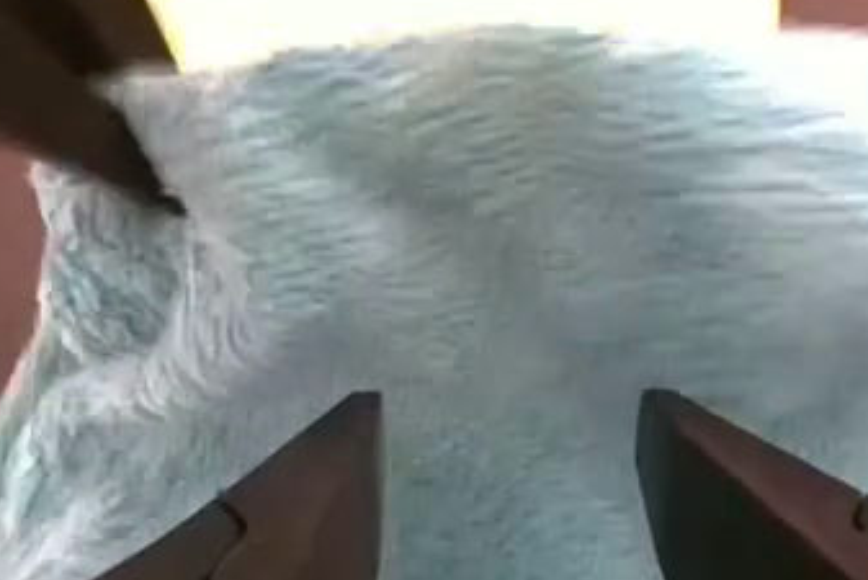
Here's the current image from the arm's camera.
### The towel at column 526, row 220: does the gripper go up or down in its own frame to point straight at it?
In the tool frame, pointing straight at the towel at column 526, row 220 requires the gripper to move up.

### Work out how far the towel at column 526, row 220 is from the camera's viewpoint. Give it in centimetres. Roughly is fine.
The towel at column 526, row 220 appears at a camera distance of 13 cm.

